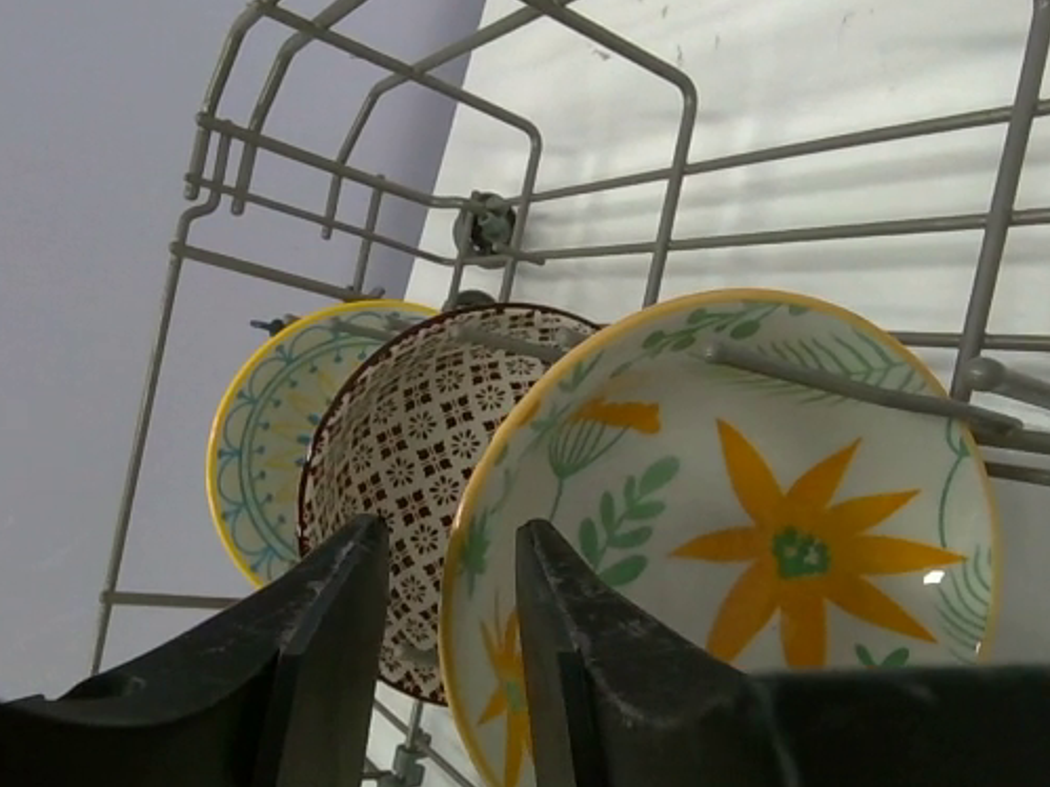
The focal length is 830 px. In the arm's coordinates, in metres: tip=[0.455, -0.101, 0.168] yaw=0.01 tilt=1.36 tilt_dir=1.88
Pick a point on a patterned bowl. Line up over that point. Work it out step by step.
Patterned bowl: pixel (794, 525)
Where the gripper would land: (464, 533)
Gap right in the picture ≈ 0.012 m
Gap up in the picture ≈ 0.010 m
Picture right, in the arm's axes = (cos(yaw), sin(yaw)) = (cos(0.01), sin(0.01)) = (1.000, 0.010)
Picture up, in the arm's axes = (-sin(yaw), cos(yaw)) = (-0.010, 1.000)
Move = gap right * picture right + gap up * picture up = 0.012 * (1.000, 0.010) + 0.010 * (-0.010, 1.000) = (0.012, 0.010) m
Goal = tip + move = (0.455, -0.101) + (0.012, 0.010) = (0.467, -0.091) m
Length of the move = sqrt(0.012^2 + 0.010^2) = 0.016 m
Lined up already (within 0.02 m)? 0.016 < 0.02, so yes
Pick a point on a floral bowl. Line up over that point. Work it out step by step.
Floral bowl: pixel (274, 402)
Where the gripper would land: (464, 533)
Gap right in the picture ≈ -0.152 m
Gap up in the picture ≈ 0.079 m
Picture right, in the arm's axes = (cos(yaw), sin(yaw)) = (cos(0.01), sin(0.01)) = (1.000, 0.010)
Picture up, in the arm's axes = (-sin(yaw), cos(yaw)) = (-0.010, 1.000)
Move = gap right * picture right + gap up * picture up = -0.152 * (1.000, 0.010) + 0.079 * (-0.010, 1.000) = (-0.153, 0.077) m
Goal = tip + move = (0.455, -0.101) + (-0.153, 0.077) = (0.302, -0.024) m
Length of the move = sqrt((-0.153)^2 + 0.077^2) = 0.171 m
Lined up already (within 0.02 m)? 0.171 >= 0.02, so no
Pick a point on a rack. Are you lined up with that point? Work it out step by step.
Rack: pixel (495, 234)
Where the gripper would land: (464, 533)
Gap right in the picture ≈ -0.143 m (as if seen from straight overhead; perspective puts the point's pixel right of the landing spot)
Gap up in the picture ≈ 0.181 m
Picture right, in the arm's axes = (cos(yaw), sin(yaw)) = (cos(0.01), sin(0.01)) = (1.000, 0.010)
Picture up, in the arm's axes = (-sin(yaw), cos(yaw)) = (-0.010, 1.000)
Move = gap right * picture right + gap up * picture up = -0.143 * (1.000, 0.010) + 0.181 * (-0.010, 1.000) = (-0.145, 0.180) m
Goal = tip + move = (0.455, -0.101) + (-0.145, 0.180) = (0.310, 0.079) m
Length of the move = sqrt((-0.145)^2 + 0.180^2) = 0.231 m
Lined up (within 0.02 m)? 0.231 >= 0.02, so no
